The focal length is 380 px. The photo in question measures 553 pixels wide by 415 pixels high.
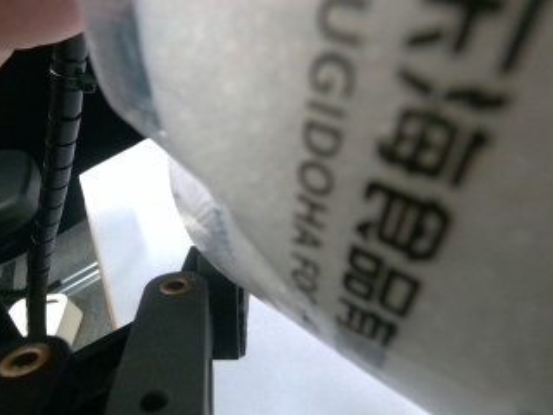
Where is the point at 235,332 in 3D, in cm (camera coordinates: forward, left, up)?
(9.4, 1.0, -3.1)

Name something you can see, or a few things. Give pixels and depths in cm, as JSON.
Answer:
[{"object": "white plastic packet", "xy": [458, 199], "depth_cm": 4.4}]

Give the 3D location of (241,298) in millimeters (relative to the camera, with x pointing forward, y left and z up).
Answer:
(96, 9, -23)

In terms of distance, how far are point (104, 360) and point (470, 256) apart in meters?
0.07

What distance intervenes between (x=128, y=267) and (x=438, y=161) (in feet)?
0.91

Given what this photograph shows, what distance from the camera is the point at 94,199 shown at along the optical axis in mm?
347

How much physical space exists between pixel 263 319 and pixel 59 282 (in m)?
1.23

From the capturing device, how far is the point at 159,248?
284 millimetres

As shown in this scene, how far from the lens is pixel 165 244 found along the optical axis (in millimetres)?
285

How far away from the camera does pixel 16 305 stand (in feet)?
3.64

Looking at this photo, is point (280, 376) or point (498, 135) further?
point (280, 376)

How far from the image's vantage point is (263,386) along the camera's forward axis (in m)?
0.20

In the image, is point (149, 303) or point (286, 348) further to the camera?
point (286, 348)

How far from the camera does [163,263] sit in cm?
27.3

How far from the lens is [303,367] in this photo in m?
0.20

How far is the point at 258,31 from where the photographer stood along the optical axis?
0.05m

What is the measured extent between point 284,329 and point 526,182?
0.625 ft

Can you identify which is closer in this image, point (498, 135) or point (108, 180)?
point (498, 135)
